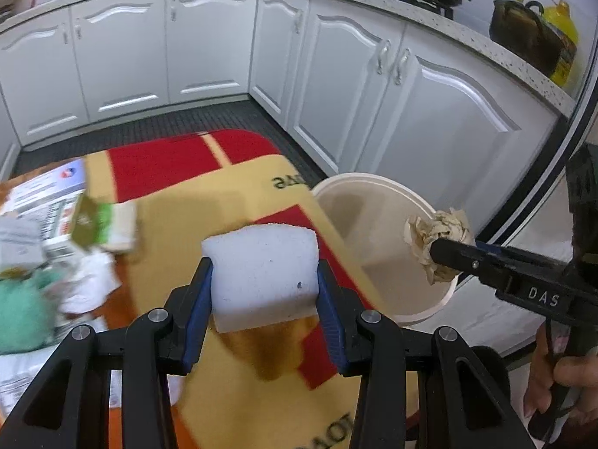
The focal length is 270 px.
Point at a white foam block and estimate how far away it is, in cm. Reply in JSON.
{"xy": [263, 266], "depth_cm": 10.6}
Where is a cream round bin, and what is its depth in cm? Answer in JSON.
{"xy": [367, 207], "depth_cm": 47.5}
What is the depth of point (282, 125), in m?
1.257
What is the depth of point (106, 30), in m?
0.882
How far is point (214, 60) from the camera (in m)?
1.271
